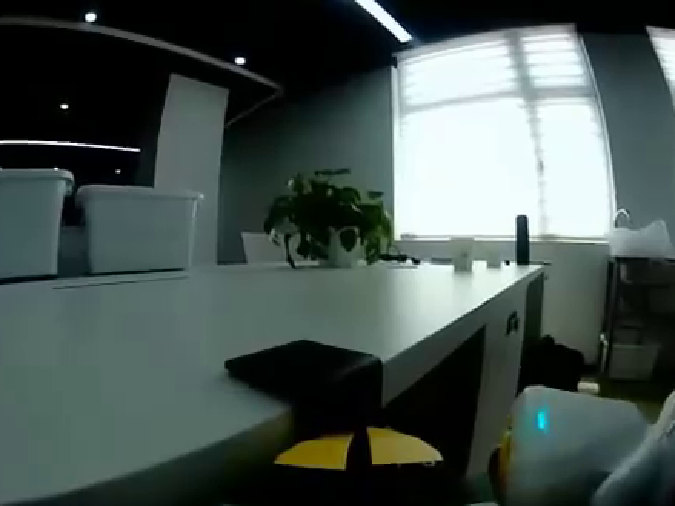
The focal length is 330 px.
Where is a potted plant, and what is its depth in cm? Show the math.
Location: (322, 213)
Endpoints: (266, 219), (387, 216)
Size in pixels = √((387 - 266)² + (219 - 216)²) = 121 px
Real size ≈ 38.8 cm
Depth = focal length × real size / size in pixels = 330 × 38.8 / 121 = 105.8 cm
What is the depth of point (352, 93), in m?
2.85
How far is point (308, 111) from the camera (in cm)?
317.5
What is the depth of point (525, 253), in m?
1.31
